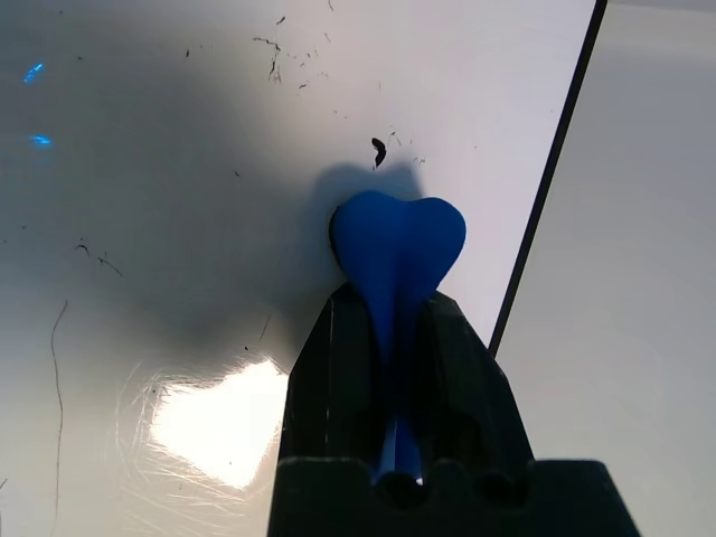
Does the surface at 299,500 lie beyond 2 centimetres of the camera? Yes
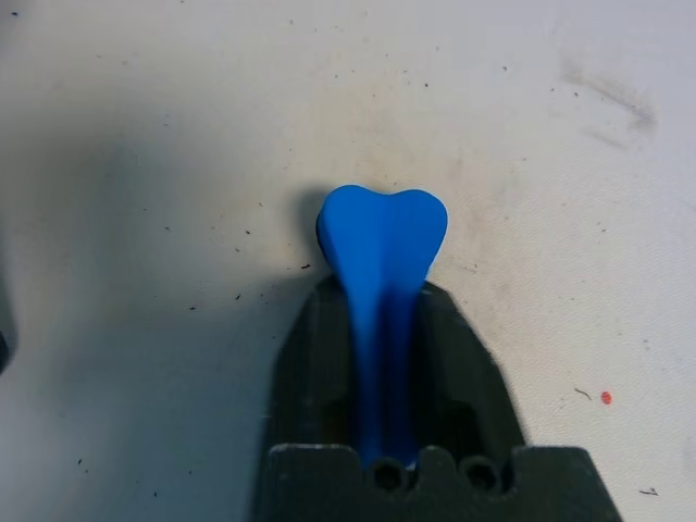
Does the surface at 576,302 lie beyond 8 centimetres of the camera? Yes
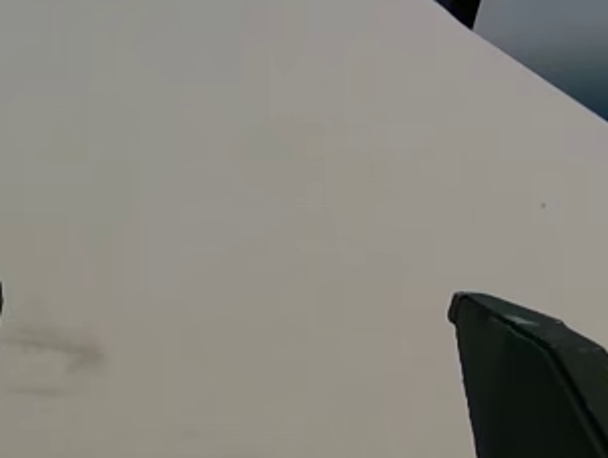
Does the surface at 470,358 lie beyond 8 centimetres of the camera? Yes
